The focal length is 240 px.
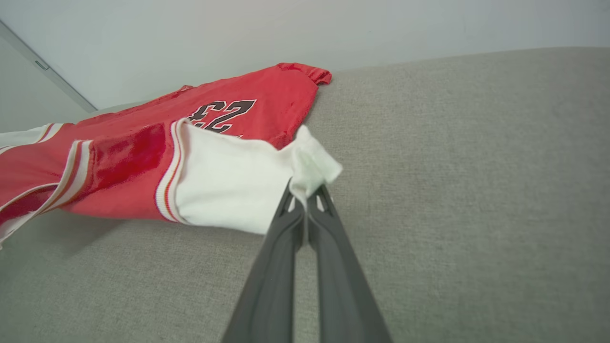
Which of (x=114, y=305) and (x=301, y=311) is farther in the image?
(x=114, y=305)

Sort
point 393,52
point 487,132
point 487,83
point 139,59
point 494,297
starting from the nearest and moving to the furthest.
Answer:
point 494,297
point 487,132
point 487,83
point 393,52
point 139,59

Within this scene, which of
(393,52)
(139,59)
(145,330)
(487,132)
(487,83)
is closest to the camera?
(145,330)

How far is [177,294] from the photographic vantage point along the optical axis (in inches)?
6.80

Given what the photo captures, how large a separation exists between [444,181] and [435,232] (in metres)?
0.044

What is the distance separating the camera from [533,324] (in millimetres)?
115

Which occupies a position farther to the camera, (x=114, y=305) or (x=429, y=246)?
(x=114, y=305)

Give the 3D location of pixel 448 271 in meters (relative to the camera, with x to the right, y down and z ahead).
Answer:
(0.088, 0.063, 0.139)

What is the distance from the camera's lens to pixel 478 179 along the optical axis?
6.75 inches

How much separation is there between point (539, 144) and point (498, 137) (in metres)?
0.029

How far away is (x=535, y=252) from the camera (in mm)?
134

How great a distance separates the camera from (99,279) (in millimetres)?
199

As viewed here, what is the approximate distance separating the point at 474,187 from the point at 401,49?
1.304 ft

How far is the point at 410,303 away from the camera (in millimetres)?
134

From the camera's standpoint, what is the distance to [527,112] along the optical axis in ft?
0.663

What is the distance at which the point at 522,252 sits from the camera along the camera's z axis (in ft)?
0.446

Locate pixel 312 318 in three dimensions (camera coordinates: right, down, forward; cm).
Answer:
(0.6, 9.3, 14.1)

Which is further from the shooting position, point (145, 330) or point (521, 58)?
point (521, 58)

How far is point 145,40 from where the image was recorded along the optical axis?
1.879 feet

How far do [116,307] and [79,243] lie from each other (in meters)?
0.107

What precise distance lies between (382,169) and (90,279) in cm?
28.2

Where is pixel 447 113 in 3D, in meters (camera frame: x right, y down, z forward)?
(0.139, -0.054, 0.222)
